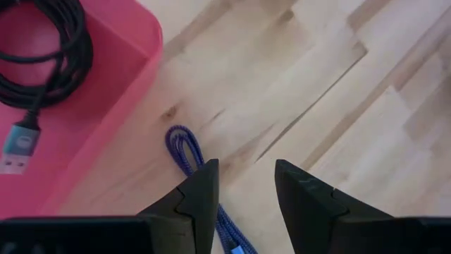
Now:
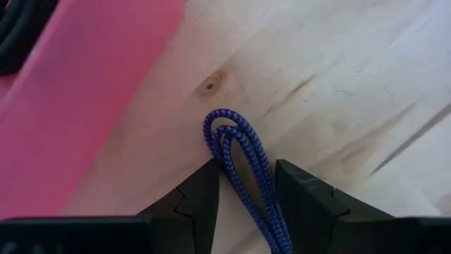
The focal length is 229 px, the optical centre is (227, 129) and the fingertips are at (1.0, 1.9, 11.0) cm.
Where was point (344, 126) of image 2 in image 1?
[238, 136]
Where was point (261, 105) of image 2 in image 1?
[196, 125]
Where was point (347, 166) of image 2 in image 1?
[243, 158]
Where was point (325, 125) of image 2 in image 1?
[230, 136]
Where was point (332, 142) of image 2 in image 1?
[233, 145]
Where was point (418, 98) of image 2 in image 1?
[275, 122]
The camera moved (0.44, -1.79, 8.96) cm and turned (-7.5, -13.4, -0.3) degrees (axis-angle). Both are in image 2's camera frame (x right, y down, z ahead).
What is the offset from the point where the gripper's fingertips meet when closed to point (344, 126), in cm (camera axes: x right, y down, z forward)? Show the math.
Match in image 1: (238, 136)
Lens distortion: small
Without the rotation = (238, 136) rotated by (7.5, 13.4, 0.3) degrees = (294, 106)
Disparity in x = 294 − 344 = -50 px
Pixels from centre = 294 − 227 = 67 px
Depth = (focal length × move right − pixels from centre × move ahead) / disparity = (229 × 0.44 − 67 × 8.96) / (-50) = (100.76 − 600.32) / (-50) = -499.56 / (-50) = 10.0 cm
Right of the camera = (x − centre x) × depth / focal length = (344 − 227) × 10.0 / 229 = 5.1 cm
Down from the camera = (y − centre y) × depth / focal length = (126 − 129) × 10.0 / 229 = -0.1 cm
Offset = (right, down, depth) − fingertips = (5.1, -0.1, 10.0) − (1.0, 1.9, 11.0) = (4.1, -2.0, -1.0) cm
Would the fingertips close on that exact spot? no
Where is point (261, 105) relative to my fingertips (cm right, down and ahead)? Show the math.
Match in image 1: (196, 125)
Lens distortion: small
Without the rotation = (196, 125) rotated by (7.5, 13.4, 0.3) degrees = (250, 95)
Disparity in x = 250 − 261 = -11 px
Pixels from centre = 250 − 227 = 23 px
Depth = (focal length × move right − pixels from centre × move ahead) / disparity = (229 × 0.44 − 23 × 8.96) / (-11) = (100.76 − 206.08) / (-11) = -105.32 / (-11) = 9.6 cm
Right of the camera = (x − centre x) × depth / focal length = (261 − 227) × 9.6 / 229 = 1.4 cm
Down from the camera = (y − centre y) × depth / focal length = (105 − 129) × 9.6 / 229 = -1.0 cm
Offset = (right, down, depth) − fingertips = (1.4, -1.0, 9.6) − (1.0, 1.9, 11.0) = (0.4, -2.9, -1.4) cm
Would the fingertips close on that exact spot? no
